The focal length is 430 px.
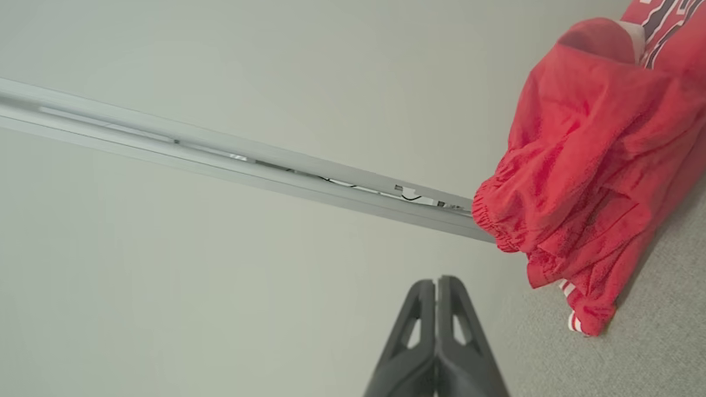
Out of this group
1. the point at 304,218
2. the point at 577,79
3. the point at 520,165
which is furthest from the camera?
the point at 304,218

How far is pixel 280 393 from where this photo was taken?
88.0cm

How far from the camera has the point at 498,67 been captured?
0.64 m

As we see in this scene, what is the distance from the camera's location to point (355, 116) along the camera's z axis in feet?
2.26

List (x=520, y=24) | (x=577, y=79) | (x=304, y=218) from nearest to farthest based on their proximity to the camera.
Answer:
(x=577, y=79) → (x=520, y=24) → (x=304, y=218)

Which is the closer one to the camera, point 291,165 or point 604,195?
point 604,195

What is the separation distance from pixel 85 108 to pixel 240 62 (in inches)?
9.19

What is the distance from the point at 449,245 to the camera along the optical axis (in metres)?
0.75

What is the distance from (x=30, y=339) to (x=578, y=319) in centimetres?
97.3

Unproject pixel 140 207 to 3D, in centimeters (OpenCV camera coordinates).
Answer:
(-33.7, 1.5, 75.2)

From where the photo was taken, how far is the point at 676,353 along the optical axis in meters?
0.18

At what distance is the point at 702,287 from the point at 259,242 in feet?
2.20

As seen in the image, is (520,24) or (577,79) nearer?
(577,79)

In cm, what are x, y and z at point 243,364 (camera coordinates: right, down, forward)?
(-20.8, 32.0, 85.9)

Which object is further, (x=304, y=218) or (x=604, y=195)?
(x=304, y=218)

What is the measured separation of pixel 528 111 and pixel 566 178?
3.59 inches

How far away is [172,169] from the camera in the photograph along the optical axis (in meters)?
0.72

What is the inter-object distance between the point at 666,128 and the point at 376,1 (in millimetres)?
522

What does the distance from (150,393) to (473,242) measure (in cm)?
69.9

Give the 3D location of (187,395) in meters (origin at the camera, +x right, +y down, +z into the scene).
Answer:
(-0.325, 0.391, 0.895)

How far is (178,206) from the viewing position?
0.75m

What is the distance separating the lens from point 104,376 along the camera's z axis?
889 millimetres

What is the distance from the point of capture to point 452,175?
0.71 m
